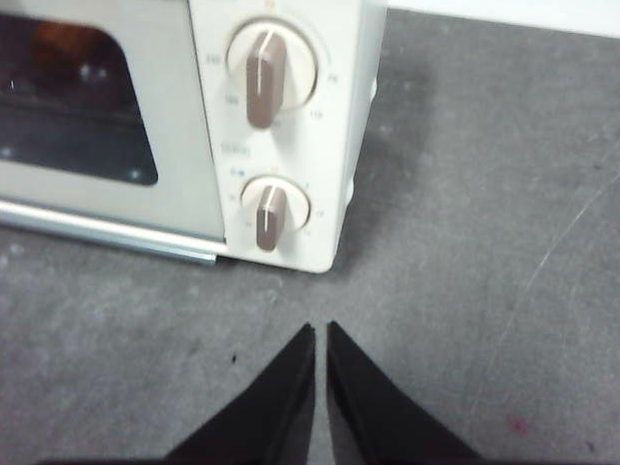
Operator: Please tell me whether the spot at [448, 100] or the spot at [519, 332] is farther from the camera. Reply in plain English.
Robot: The spot at [448, 100] lies farther out.
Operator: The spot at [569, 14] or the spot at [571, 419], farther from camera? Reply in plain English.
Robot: That would be the spot at [569, 14].
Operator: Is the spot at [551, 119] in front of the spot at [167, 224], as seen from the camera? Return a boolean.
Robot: false
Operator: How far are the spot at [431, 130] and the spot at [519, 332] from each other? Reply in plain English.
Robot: Somewhere around 211 mm.
